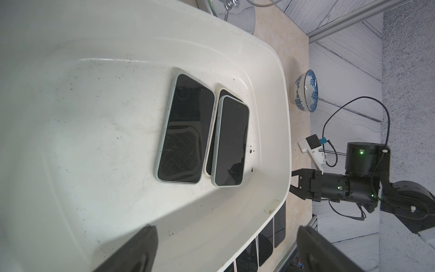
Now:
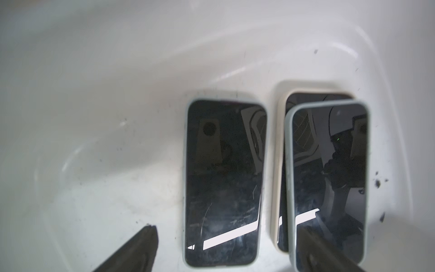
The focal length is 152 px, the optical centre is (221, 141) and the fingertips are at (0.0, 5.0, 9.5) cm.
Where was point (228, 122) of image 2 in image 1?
[192, 92]
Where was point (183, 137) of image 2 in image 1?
[169, 90]
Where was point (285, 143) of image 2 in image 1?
[218, 111]
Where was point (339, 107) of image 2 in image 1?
[240, 104]
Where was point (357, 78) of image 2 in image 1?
[246, 99]
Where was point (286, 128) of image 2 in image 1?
[220, 103]
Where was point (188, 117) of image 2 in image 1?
[176, 81]
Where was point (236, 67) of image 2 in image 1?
[202, 67]
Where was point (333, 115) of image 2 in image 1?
[237, 106]
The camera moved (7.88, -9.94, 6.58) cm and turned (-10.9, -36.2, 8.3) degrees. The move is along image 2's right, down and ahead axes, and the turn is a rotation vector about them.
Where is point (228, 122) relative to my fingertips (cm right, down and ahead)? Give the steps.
In image 1: (192, 92)
Lens distortion: small, but non-square pixels can throw off triangulation
Depth ≈ 13.2 cm
Right of the camera = (x − centre x) × depth ÷ focal length = (228 − 221) × 13.2 ÷ 152 = 0.6 cm
Down from the camera = (y − centre y) × depth ÷ focal length = (122 − 141) × 13.2 ÷ 152 = -1.6 cm
Offset = (right, down, depth) − fingertips = (0.6, -1.6, 13.2) − (0.0, 5.0, 9.5) = (0.6, -6.6, 3.7) cm
Between the fingers? no
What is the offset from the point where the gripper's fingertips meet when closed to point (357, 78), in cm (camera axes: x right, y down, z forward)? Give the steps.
In image 1: (246, 99)
Lens distortion: small
Corrected for the turn = (246, 99) rotated by (10.9, 36.2, -8.3) degrees = (372, 25)
Shift in y = 25 − 78 = -53 px
Pixels from centre = 25 − 141 = -116 px
Depth = (focal length × move down − pixels from centre × move ahead) ÷ shift = (152 × (-9.94) − (-116) × 6.58) ÷ (-53) = (-1510.88 − (-763.28)) ÷ (-53) = -747.6 ÷ (-53) = 14.1 cm
Right of the camera ≈ 12.6 cm
Down from the camera ≈ -5.5 cm
Offset = (right, down, depth) − fingertips = (12.6, -5.5, 14.1) − (0.0, 5.0, 9.5) = (12.6, -10.5, 4.6) cm
Between the fingers? no
